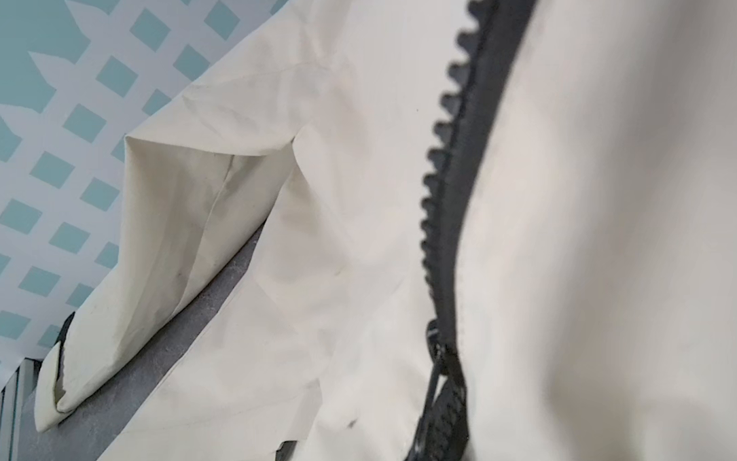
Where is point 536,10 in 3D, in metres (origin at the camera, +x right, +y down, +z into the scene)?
(0.021, -0.025, 0.055)

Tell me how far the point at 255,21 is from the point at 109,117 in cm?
19.7

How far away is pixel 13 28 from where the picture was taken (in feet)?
1.624

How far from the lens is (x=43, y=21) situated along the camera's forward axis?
1.650ft

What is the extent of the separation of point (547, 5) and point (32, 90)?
0.598 m

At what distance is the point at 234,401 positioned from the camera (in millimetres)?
259

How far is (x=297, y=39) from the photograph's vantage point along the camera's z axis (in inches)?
10.80

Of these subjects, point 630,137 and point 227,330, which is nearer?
point 630,137

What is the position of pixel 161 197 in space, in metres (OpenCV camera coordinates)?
(-0.134, -0.019, 0.320)

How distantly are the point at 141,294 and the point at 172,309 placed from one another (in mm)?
25

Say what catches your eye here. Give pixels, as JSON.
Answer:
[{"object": "teeth", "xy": [454, 111]}]

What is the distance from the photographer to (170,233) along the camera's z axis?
0.338m

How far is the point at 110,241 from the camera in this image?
605 mm

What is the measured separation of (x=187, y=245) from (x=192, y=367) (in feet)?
0.298

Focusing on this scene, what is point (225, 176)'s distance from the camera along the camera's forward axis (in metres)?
0.333

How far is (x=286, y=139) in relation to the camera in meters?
0.273

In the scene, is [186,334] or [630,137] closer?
[630,137]

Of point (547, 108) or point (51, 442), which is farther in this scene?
point (51, 442)
